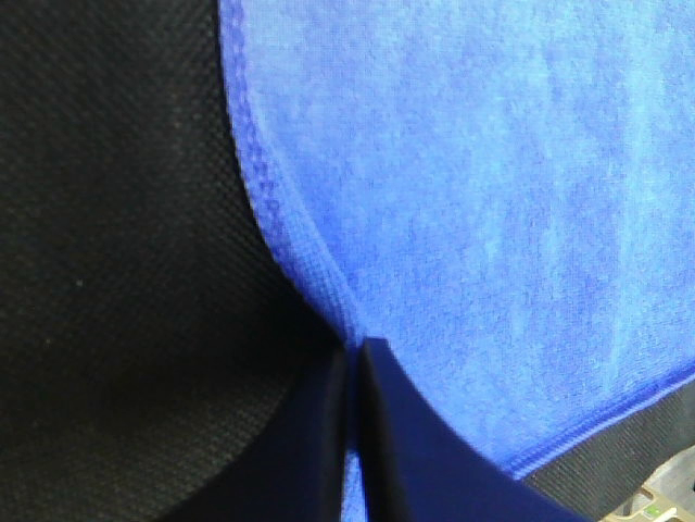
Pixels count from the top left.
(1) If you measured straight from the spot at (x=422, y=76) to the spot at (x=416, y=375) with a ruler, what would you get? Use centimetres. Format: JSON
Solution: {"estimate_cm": 7.1}
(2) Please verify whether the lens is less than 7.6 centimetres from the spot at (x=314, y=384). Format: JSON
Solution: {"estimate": false}
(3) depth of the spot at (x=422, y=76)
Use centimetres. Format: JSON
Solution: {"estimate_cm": 12.8}
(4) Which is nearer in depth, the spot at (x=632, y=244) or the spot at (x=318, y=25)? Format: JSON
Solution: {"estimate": "spot at (x=318, y=25)"}
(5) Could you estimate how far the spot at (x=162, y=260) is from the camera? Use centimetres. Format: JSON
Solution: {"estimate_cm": 10.1}
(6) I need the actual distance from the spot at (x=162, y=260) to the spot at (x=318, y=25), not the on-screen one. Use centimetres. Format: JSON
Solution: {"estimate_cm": 5.7}
